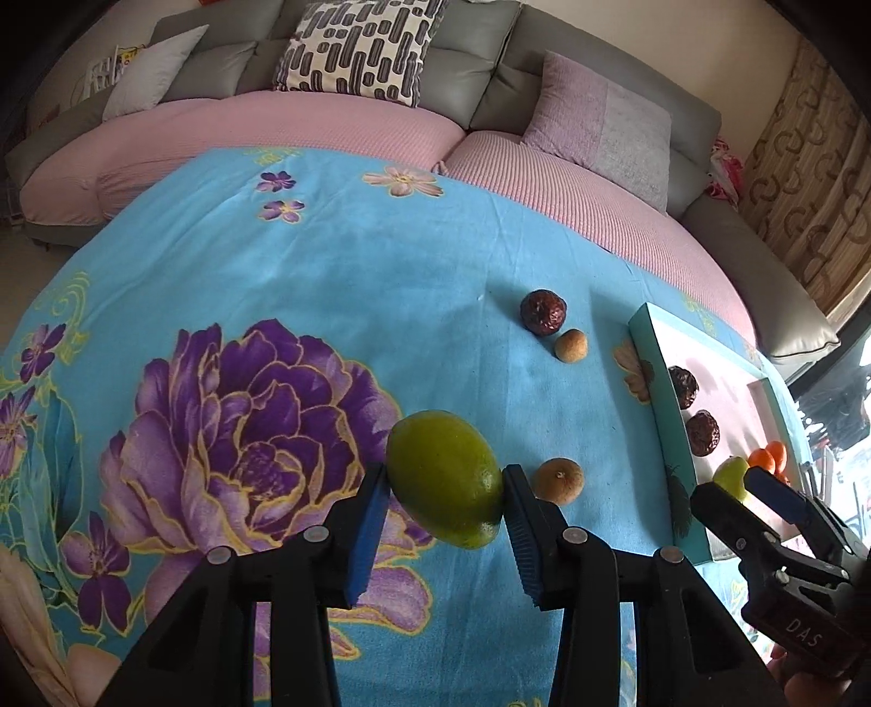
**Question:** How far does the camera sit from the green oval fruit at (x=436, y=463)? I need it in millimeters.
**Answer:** Maybe 101 millimeters.

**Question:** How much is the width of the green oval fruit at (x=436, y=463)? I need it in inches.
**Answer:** 1.4 inches or so.

